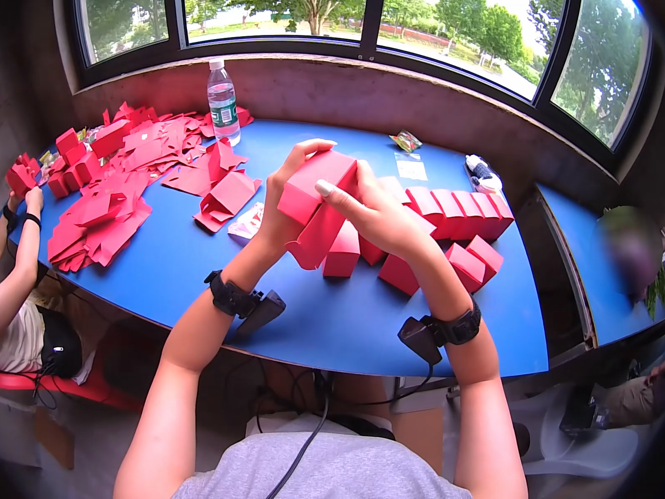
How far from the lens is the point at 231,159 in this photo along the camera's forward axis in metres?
0.499

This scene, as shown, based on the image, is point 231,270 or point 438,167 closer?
point 231,270

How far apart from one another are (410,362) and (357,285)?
14.9 cm

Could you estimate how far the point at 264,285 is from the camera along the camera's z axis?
0.385 m

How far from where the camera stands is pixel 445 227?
41.0cm

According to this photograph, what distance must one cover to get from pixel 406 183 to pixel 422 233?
336 millimetres

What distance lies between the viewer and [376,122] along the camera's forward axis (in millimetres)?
657

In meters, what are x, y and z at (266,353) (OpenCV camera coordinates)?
(-0.090, 0.144, 0.327)

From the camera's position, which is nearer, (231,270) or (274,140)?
(231,270)

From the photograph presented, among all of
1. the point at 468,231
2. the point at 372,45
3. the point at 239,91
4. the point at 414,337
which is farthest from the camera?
the point at 239,91

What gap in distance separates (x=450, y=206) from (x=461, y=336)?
0.824 ft

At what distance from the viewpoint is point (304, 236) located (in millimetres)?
241

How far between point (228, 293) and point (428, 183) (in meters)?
0.483

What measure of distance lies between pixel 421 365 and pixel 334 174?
296 mm

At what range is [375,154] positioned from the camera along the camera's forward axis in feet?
1.927

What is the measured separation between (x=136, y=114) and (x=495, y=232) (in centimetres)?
102.9

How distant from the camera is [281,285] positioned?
38.8cm

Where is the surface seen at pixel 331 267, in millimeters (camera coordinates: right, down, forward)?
(-1, 27, 383)

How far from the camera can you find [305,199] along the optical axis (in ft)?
0.819

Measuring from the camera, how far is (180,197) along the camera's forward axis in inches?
18.19

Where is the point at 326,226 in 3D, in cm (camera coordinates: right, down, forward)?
(-0.6, -2.5, 27.0)

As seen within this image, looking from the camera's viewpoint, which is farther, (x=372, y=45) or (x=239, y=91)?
(x=239, y=91)

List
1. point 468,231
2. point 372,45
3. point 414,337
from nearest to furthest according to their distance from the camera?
point 414,337 < point 468,231 < point 372,45
